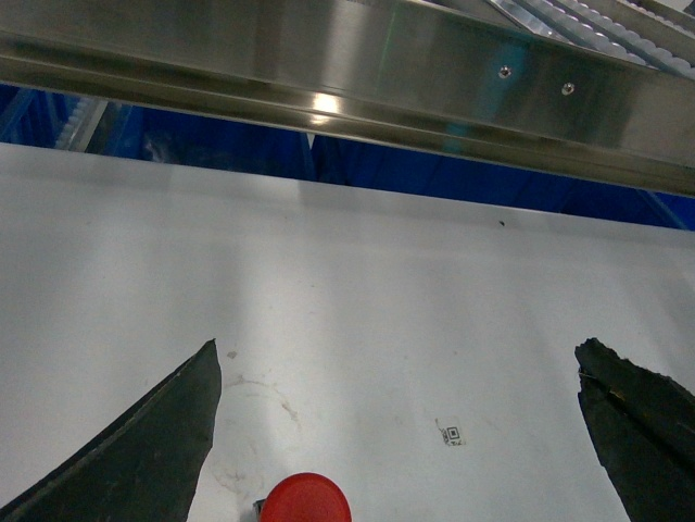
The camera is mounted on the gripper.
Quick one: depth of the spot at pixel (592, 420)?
9.5 centimetres.
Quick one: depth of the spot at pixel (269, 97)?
30.0 centimetres.
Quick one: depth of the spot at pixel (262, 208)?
36.7 centimetres.
